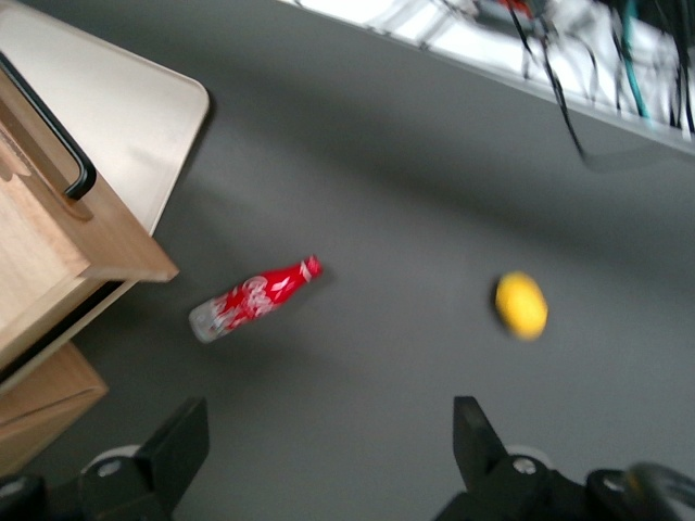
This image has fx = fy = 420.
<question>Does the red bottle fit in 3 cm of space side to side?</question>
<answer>No</answer>
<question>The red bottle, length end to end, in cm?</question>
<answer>19.5 cm</answer>
